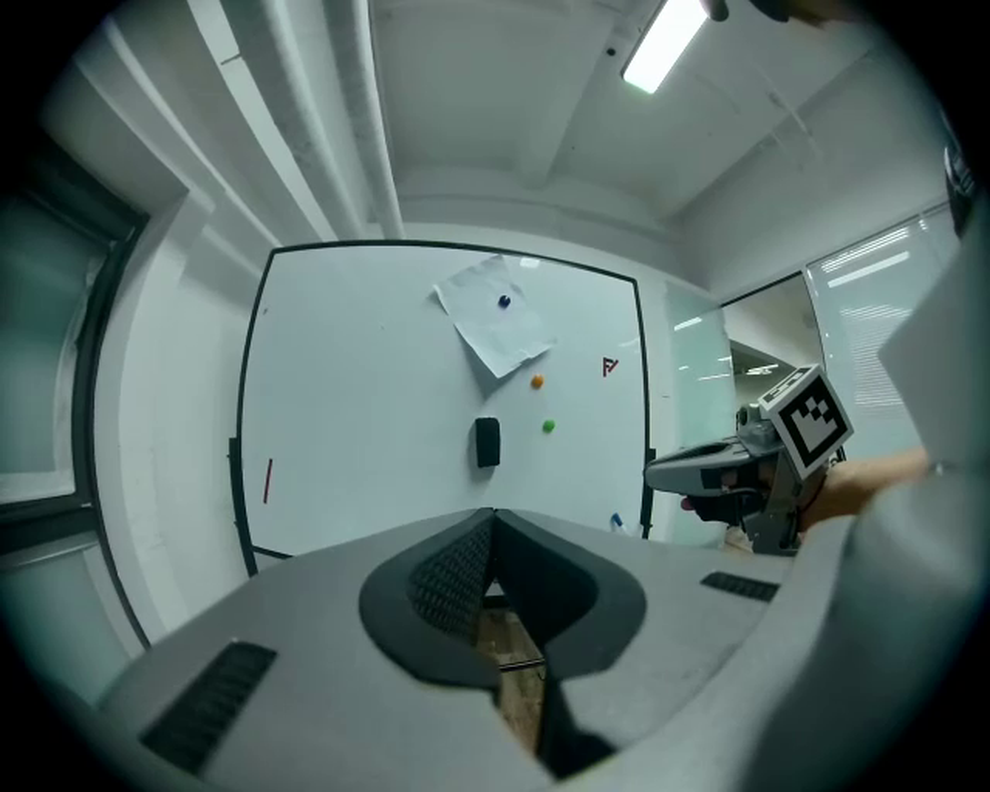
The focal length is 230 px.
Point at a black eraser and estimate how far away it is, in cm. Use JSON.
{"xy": [486, 427], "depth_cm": 53.3}
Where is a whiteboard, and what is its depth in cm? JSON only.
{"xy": [362, 385], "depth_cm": 52.1}
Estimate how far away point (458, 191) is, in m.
1.569
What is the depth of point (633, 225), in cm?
181.4
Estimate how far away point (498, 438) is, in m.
0.535
